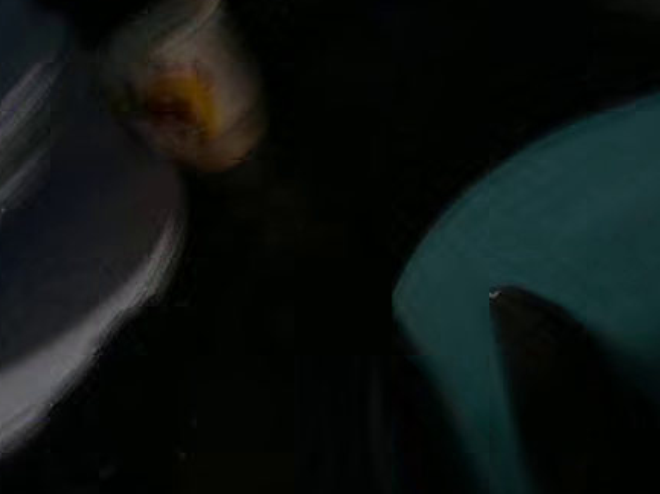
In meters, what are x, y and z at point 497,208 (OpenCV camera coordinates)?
(0.062, -0.015, 0.232)

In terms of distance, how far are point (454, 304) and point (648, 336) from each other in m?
0.059

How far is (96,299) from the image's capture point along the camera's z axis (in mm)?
301

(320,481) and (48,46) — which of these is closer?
(320,481)

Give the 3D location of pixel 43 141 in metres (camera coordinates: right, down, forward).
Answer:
(-0.118, -0.044, 0.248)

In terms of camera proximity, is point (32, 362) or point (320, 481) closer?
point (320, 481)

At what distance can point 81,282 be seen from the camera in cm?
31.4

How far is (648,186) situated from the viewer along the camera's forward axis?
0.220 m

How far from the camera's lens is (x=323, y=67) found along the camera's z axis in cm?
40.5

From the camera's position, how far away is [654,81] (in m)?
0.274

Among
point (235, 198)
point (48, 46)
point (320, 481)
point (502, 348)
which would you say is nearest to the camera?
point (502, 348)

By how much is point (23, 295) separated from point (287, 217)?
150 mm

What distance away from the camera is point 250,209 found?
0.333m

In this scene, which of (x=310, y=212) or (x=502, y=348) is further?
(x=310, y=212)

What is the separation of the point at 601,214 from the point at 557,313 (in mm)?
144

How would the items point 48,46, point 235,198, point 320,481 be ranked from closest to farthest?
1. point 320,481
2. point 48,46
3. point 235,198

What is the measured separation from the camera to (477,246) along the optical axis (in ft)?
0.745

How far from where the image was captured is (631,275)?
20.9 cm

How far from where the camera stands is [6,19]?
32.0 centimetres

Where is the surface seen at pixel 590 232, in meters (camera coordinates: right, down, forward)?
(0.091, -0.005, 0.221)

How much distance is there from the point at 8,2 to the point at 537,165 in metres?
0.282

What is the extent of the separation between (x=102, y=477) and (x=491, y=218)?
187mm

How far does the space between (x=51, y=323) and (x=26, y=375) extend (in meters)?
0.028
